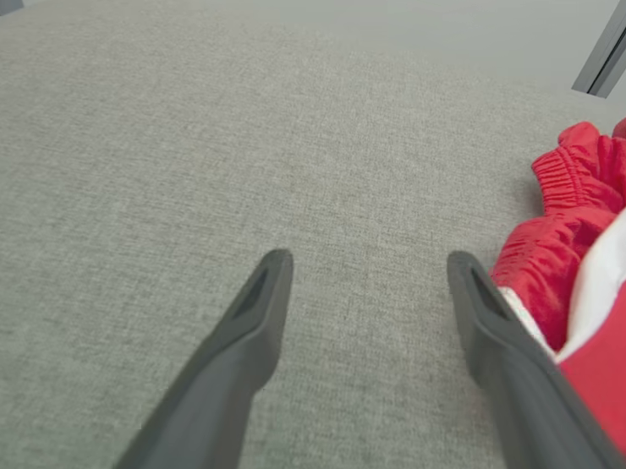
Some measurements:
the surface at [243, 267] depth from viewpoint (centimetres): 16
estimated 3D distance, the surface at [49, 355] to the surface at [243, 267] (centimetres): 6
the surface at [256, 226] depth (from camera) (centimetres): 18
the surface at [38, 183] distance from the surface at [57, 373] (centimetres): 9
